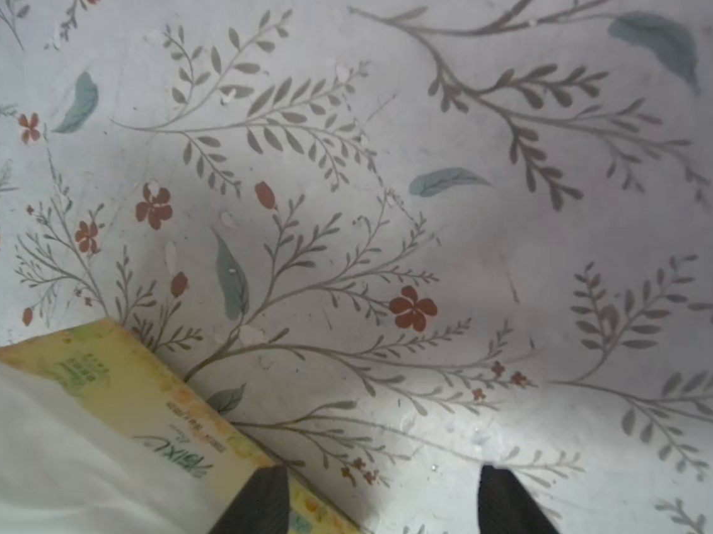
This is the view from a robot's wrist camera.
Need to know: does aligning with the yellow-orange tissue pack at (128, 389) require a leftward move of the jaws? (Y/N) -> Y
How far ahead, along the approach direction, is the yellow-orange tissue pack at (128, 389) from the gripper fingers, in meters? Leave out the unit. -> 0.044
